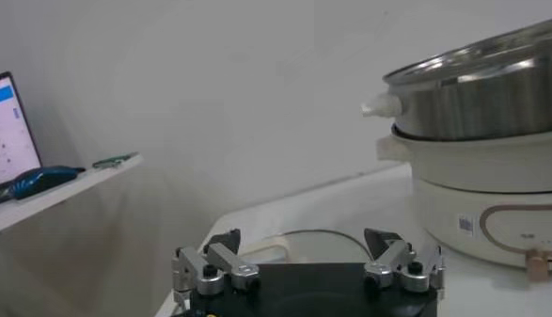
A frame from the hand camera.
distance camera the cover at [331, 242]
48.2 cm
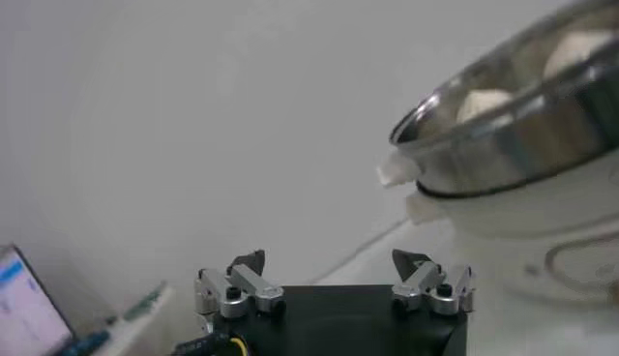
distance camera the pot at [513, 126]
24.9 cm
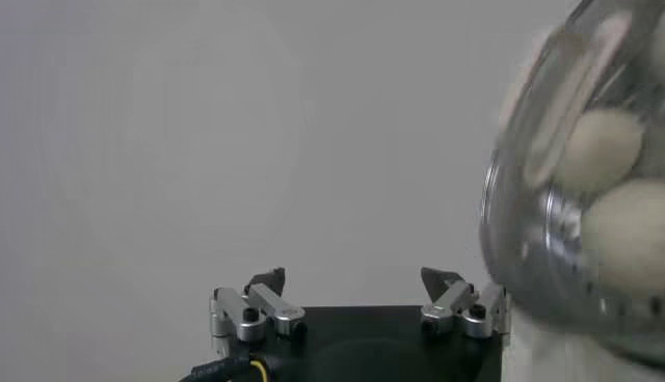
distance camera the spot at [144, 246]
60.1 cm
